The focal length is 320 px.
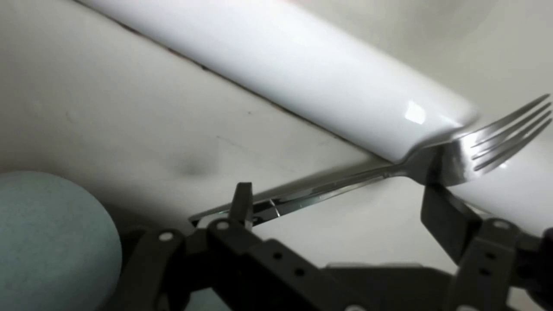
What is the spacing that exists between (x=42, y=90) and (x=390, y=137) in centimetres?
18.5

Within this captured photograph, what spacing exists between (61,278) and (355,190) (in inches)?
5.76

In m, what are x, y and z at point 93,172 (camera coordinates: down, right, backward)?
(0.009, -0.111, -0.190)

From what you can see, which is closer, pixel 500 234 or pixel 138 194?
pixel 500 234

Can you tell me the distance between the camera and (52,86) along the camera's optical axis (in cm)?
17.0

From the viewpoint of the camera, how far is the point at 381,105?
0.492 ft

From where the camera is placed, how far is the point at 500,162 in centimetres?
15.9

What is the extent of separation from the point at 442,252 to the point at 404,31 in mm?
136

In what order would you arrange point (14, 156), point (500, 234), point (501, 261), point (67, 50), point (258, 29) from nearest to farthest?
point (501, 261) → point (500, 234) → point (258, 29) → point (67, 50) → point (14, 156)

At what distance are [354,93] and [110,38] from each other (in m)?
0.123

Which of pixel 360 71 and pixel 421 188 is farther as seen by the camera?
pixel 421 188

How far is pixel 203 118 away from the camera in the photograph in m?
0.171

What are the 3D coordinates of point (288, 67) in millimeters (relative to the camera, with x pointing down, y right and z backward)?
(-41, 5, -145)

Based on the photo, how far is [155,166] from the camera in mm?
185

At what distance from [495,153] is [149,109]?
17.9 cm

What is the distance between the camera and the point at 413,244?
19.8cm

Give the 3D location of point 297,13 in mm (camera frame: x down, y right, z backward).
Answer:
(-64, 8, -140)

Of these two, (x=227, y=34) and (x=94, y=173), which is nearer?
(x=227, y=34)

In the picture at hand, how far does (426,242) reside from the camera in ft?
0.645

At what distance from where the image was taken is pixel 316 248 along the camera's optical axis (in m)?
0.202

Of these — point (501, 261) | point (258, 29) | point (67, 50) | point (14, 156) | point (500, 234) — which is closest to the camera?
point (501, 261)

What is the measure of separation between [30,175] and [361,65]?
16.4 centimetres

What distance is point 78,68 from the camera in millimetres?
165
